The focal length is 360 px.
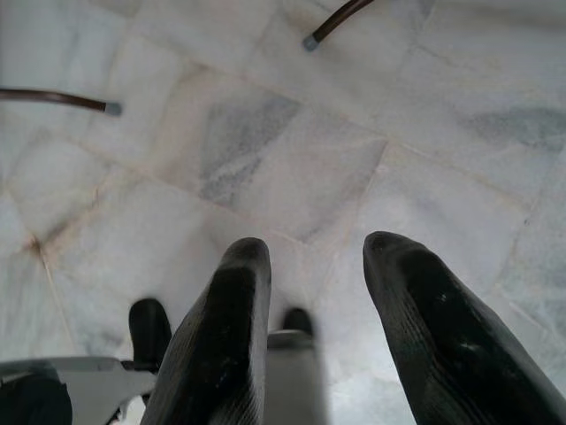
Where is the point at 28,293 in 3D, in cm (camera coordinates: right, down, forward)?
(-50.6, 16.5, 71.0)

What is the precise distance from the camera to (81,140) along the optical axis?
74.3 centimetres

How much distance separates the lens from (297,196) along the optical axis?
67.9 centimetres

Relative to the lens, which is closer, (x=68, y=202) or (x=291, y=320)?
(x=291, y=320)

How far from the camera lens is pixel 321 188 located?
2.221 feet

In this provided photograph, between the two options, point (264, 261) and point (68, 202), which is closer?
point (264, 261)

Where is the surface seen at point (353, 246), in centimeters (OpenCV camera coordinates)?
(12.8, 6.7, 65.7)

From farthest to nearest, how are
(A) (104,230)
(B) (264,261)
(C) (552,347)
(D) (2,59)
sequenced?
1. (D) (2,59)
2. (A) (104,230)
3. (C) (552,347)
4. (B) (264,261)

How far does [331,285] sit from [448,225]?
24.0 centimetres

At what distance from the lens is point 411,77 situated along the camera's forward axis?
690 millimetres

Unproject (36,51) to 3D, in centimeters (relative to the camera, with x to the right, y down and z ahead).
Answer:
(-56.2, -36.1, 81.2)

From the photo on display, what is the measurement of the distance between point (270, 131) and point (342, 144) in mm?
143

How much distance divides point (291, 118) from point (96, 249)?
46.3 centimetres

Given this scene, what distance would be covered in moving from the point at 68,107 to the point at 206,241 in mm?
425

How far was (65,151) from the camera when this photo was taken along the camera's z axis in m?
0.743

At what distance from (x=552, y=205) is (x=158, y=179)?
0.734 meters

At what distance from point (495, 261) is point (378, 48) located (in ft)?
1.499

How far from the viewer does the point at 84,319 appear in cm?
69.2

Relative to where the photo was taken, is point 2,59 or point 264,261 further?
point 2,59

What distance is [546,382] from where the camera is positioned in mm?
56

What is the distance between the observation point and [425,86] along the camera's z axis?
2.247 feet

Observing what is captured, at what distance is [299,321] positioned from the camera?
64.3cm

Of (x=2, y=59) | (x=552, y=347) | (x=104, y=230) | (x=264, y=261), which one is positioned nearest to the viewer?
(x=264, y=261)
